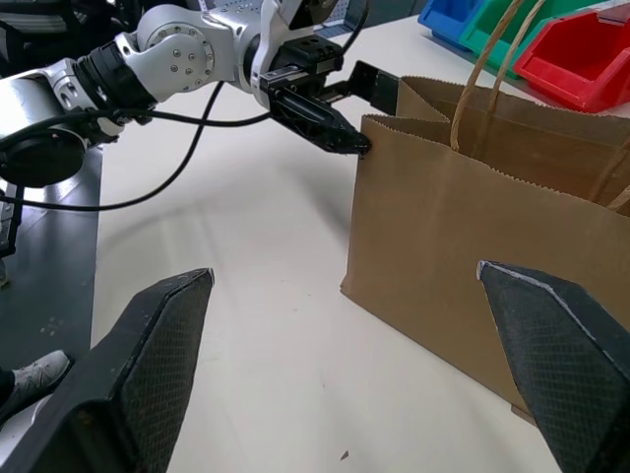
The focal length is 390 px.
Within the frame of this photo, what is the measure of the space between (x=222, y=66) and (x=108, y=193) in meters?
0.193

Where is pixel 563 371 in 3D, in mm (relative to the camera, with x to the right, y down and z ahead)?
(46, 24, 69)

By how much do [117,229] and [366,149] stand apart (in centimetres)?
27.5

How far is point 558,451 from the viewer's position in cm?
7.1

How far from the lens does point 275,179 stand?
1.348 feet

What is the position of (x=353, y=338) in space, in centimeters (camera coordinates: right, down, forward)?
(3.2, 7.5, 28.7)

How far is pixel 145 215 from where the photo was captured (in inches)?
15.26

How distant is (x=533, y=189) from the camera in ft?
0.556

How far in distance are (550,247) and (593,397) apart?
131 mm

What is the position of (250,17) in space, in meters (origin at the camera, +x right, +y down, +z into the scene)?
(-0.047, -0.172, 0.301)

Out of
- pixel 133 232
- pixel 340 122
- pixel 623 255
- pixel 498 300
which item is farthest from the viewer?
pixel 133 232

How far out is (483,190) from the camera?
7.29 inches

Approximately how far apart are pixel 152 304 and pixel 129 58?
10.91 inches

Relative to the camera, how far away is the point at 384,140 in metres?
0.213

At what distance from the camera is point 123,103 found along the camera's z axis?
0.301 meters

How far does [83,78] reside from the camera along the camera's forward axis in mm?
291

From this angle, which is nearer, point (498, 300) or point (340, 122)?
point (498, 300)

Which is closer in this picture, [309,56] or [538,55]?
[309,56]

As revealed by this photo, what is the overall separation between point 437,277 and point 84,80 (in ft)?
0.962

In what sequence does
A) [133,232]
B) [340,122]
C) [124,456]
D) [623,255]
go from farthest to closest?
1. [133,232]
2. [340,122]
3. [623,255]
4. [124,456]

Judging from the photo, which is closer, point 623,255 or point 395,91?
point 623,255

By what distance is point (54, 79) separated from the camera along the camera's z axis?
0.963 feet

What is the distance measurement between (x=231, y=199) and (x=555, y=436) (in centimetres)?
35.5
